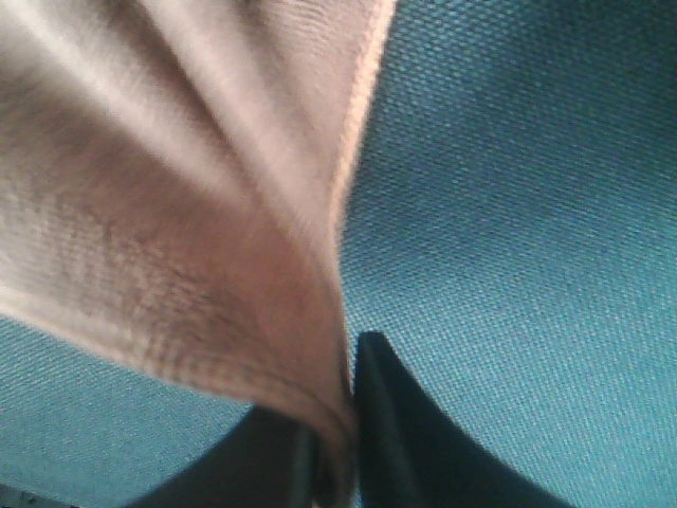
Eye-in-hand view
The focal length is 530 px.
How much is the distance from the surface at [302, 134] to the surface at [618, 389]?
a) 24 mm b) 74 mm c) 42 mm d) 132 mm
d

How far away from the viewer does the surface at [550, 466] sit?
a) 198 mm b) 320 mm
a

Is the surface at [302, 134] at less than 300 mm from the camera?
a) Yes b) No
a

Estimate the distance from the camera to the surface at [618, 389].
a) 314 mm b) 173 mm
b

